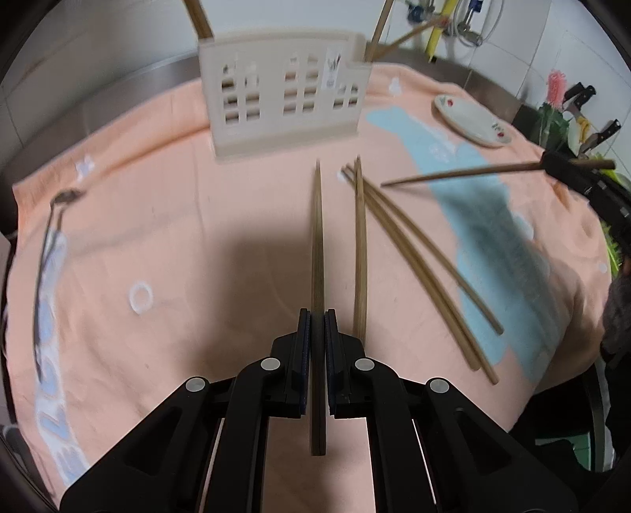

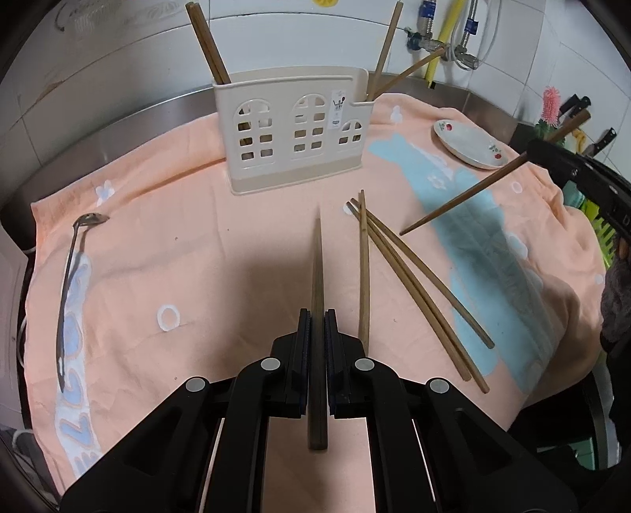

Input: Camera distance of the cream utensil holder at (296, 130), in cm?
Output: 24.8cm
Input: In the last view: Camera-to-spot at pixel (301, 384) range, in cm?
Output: 7.4cm
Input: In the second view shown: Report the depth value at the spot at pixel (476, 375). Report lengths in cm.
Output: 17.4cm
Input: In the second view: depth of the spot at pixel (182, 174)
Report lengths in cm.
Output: 30.2cm
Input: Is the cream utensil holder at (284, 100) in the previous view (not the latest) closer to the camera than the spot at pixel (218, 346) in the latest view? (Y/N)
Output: N
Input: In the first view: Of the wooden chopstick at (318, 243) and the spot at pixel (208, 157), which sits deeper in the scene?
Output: the spot at pixel (208, 157)
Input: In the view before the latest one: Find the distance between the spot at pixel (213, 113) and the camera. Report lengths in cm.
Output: 19.7cm
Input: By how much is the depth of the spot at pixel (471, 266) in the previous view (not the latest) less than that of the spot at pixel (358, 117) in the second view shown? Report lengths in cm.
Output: 5.8cm
